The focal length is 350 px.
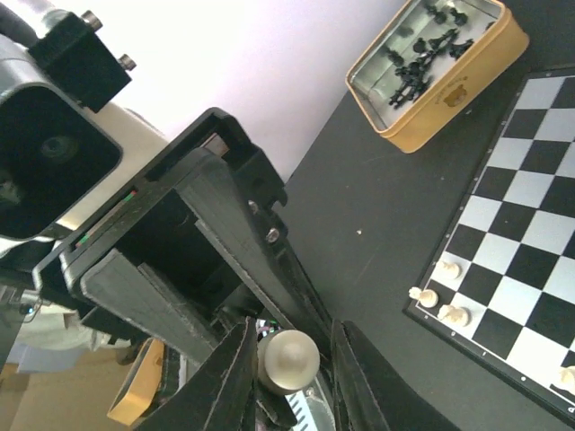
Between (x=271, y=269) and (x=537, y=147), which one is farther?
(x=537, y=147)

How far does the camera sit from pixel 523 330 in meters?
0.276

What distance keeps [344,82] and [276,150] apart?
0.639 ft

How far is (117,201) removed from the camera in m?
0.137

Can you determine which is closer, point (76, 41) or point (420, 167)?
point (76, 41)

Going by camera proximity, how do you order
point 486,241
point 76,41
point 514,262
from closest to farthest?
1. point 76,41
2. point 514,262
3. point 486,241

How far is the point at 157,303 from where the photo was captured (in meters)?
0.111

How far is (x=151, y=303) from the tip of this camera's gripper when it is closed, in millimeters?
48

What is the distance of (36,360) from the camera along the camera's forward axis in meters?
2.548

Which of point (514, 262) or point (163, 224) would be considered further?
point (514, 262)

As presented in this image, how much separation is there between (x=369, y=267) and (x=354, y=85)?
11.53 inches

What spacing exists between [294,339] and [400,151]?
0.438 meters

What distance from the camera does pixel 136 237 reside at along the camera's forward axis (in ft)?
0.410

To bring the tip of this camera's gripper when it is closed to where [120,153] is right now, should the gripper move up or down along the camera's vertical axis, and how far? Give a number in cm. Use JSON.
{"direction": "up", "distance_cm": 5.2}

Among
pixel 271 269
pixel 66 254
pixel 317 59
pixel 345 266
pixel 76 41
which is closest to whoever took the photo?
pixel 76 41

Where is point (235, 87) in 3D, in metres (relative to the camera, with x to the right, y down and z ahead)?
(-0.090, -0.242, 0.657)

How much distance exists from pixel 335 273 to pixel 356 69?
32.2cm

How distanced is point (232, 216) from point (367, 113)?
0.409m

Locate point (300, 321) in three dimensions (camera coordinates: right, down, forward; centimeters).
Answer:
(0.5, 3.1, 10.3)

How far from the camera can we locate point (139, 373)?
2.357 ft

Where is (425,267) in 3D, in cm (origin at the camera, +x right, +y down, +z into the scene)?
(14.9, 5.3, 36.9)

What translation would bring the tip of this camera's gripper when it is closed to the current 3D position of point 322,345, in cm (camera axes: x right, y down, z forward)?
(0.9, 0.4, 0.7)

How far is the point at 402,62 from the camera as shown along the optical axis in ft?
1.752

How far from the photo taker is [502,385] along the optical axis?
0.285 meters

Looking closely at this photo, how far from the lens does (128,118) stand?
12.7cm

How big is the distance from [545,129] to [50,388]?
311.0 centimetres

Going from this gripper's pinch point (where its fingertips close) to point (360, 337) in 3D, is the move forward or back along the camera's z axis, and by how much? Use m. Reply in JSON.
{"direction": "back", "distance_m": 0.018}
